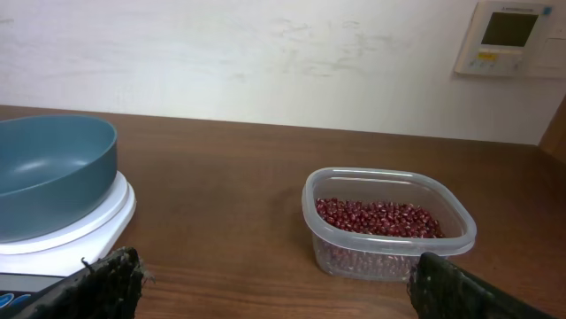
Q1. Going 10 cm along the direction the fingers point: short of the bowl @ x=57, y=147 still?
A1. Yes

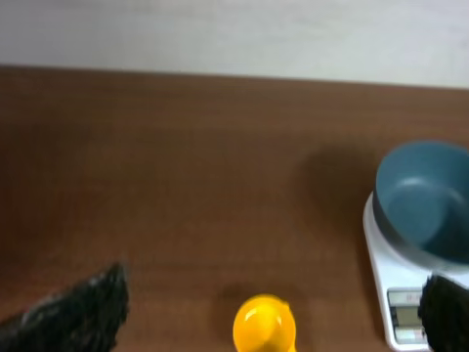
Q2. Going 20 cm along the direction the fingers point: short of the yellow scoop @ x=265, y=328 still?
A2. No

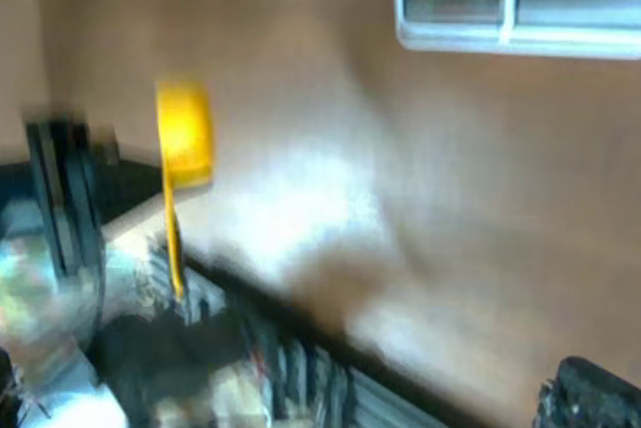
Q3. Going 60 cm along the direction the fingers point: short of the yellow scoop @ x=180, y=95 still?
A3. No

